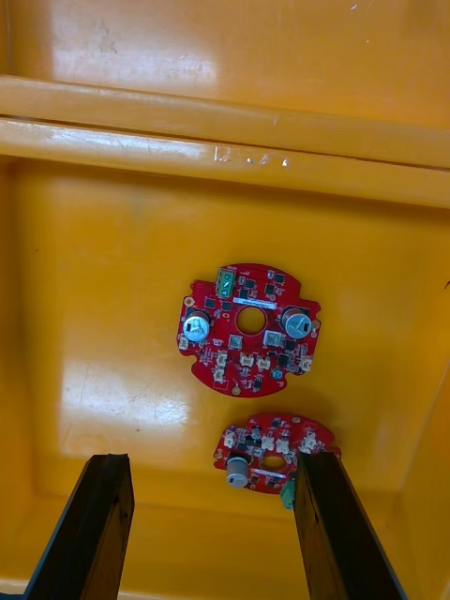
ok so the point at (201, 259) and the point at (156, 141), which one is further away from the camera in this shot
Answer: The point at (201, 259).
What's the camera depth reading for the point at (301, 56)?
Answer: Around 199 mm.
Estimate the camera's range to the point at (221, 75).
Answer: Around 204 mm.
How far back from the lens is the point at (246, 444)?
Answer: Around 271 mm.
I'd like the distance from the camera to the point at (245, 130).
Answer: Around 153 mm.
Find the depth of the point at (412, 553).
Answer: Around 278 mm.
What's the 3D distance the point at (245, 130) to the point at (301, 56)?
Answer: Around 84 mm.
